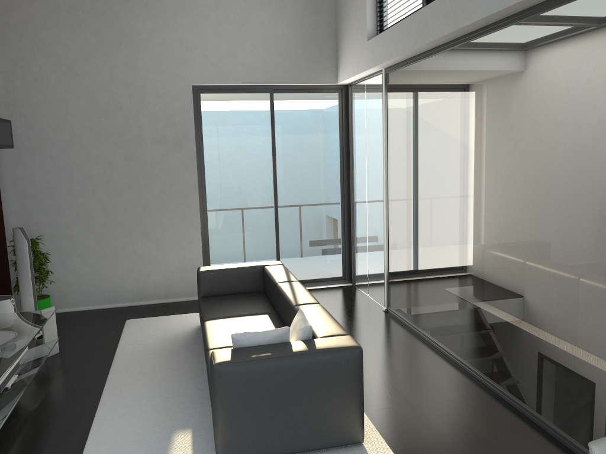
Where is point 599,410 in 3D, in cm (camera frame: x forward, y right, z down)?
(295, 167, 103)

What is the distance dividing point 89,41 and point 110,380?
393 centimetres

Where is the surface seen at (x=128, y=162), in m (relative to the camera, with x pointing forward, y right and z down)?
(6.36, -2.12, -0.79)

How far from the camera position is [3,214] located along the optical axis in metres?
6.12

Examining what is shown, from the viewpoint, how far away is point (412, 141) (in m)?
5.10

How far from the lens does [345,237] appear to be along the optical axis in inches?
285

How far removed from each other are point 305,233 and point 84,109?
3.13m

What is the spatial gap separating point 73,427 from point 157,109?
3.92m

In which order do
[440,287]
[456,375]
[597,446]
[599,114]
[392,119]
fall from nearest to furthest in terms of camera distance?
[597,446] < [599,114] < [456,375] < [440,287] < [392,119]

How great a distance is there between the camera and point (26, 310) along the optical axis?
547 cm

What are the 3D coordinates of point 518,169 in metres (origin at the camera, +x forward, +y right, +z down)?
(3.52, 1.44, -0.39)

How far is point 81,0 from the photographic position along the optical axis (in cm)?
601

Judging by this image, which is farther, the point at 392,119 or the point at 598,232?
the point at 392,119

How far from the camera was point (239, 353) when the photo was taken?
3.13 m

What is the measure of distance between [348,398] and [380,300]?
3125mm

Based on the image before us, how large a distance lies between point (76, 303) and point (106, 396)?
2690 mm

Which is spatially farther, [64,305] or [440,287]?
[64,305]

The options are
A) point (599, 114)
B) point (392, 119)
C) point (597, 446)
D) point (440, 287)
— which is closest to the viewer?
point (597, 446)

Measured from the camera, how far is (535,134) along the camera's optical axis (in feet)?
10.9

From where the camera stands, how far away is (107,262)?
6.46m

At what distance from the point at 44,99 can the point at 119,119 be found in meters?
0.85

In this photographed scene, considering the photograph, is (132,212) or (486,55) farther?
(132,212)

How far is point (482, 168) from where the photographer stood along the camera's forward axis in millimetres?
3933
